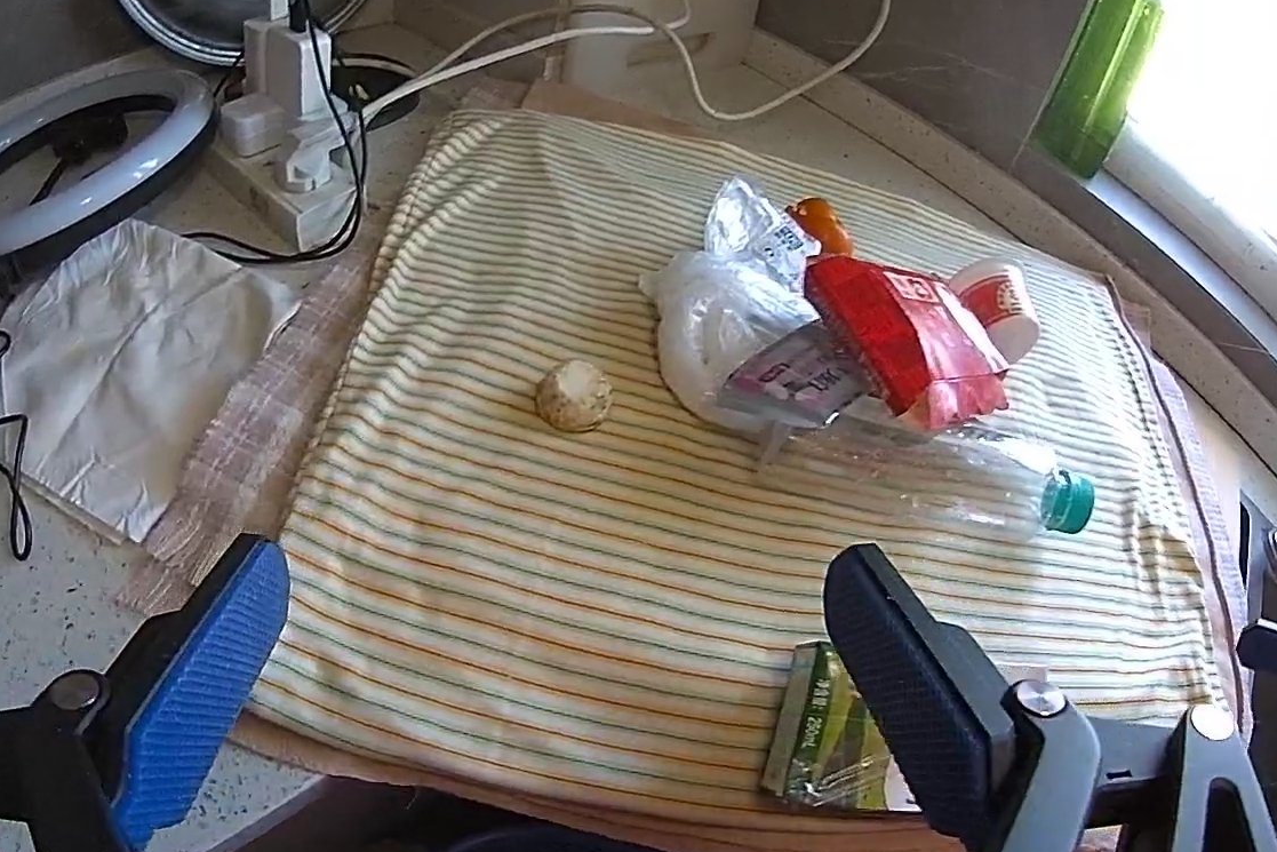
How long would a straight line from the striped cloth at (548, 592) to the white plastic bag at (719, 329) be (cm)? Roughly 15.9 cm.
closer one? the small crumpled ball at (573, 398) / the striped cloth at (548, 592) The striped cloth.
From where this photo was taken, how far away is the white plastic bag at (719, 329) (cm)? Roughly 35.2 cm.
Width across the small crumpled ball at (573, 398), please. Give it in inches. Roughly 1.5 in.
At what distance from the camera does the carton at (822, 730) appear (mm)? Roughly 213 mm.
